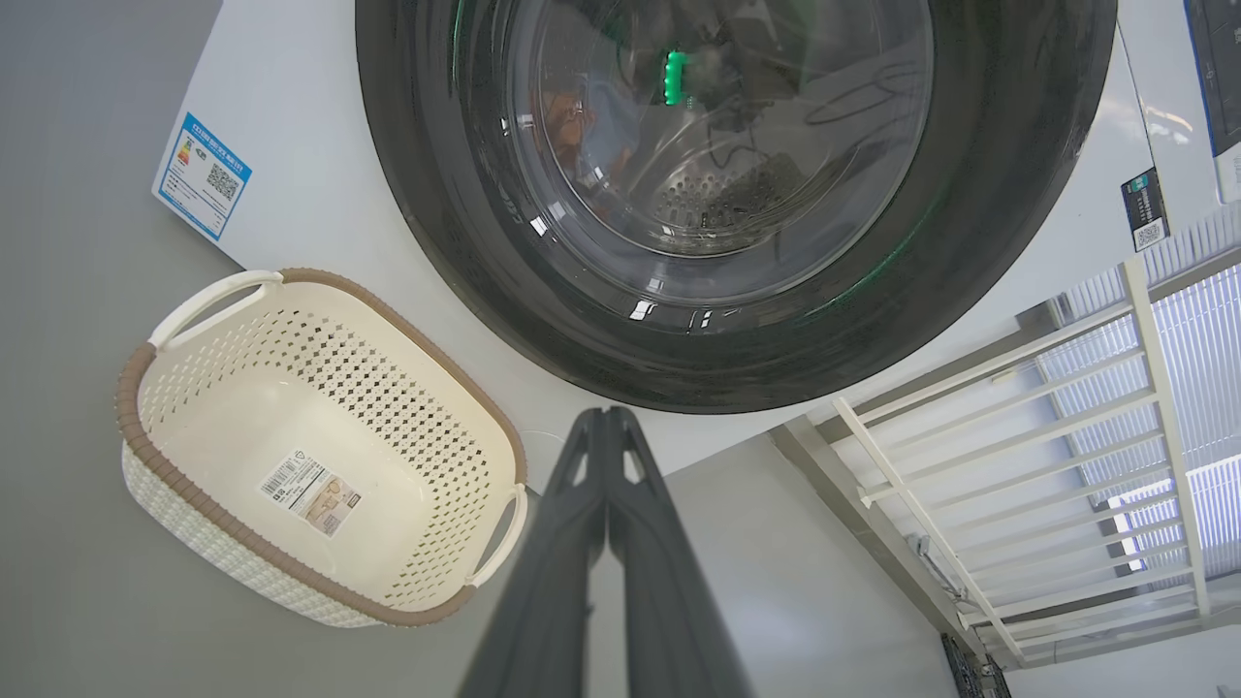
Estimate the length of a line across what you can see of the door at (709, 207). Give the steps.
Real size ≈ 44.4 cm
Edge pixels: (399, 207), (1051, 207)
Size in pixels = 1051 − 399 = 652 px
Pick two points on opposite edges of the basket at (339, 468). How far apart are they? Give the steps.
Real size ≈ 28.6 cm
Edge pixels: (161, 322), (479, 584)
Size in pixels = √((479 − 161)² + (584 − 322)²) = 412 px
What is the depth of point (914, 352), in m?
0.353
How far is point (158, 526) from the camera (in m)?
0.343
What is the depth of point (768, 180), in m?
0.375
